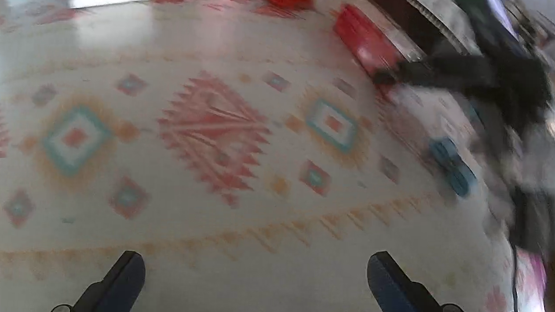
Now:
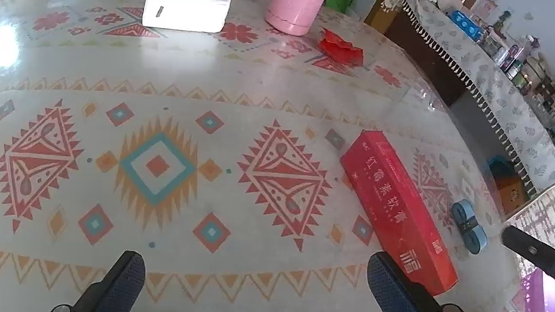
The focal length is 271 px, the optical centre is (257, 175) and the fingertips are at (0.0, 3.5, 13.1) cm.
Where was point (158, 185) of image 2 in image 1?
[75, 157]
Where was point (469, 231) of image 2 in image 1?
[453, 171]
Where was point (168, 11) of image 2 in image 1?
out of view
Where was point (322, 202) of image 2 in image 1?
[259, 150]
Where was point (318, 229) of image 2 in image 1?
[254, 180]
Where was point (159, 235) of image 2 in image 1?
[75, 209]
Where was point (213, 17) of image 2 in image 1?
out of view
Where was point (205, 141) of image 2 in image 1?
[124, 103]
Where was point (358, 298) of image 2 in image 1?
[313, 260]
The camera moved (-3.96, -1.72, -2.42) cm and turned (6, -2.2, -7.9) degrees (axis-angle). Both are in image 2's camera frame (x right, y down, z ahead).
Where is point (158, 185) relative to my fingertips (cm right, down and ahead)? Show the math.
Match in image 1: (75, 157)
Lens distortion: too large to triangulate
Depth by eye ≈ 16.4 cm
Right of the camera ≈ -6.2 cm
Down from the camera ≈ 0.6 cm
From the fingertips = (right, down, depth) - fingertips = (-6.2, 0.6, 16.4) - (0.0, 3.5, 13.1) = (-6.2, -2.9, 3.3) cm
Would closing now pinch that exact spot? no
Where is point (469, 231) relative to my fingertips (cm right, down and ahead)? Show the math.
Match in image 1: (453, 171)
Lens distortion: too large to triangulate
Depth by eye ≈ 22.4 cm
Right of the camera ≈ 23.1 cm
Down from the camera ≈ 6.1 cm
From the fingertips = (right, down, depth) - fingertips = (23.1, 6.1, 22.4) - (0.0, 3.5, 13.1) = (23.1, 2.6, 9.3) cm
Would closing now pinch that exact spot? no
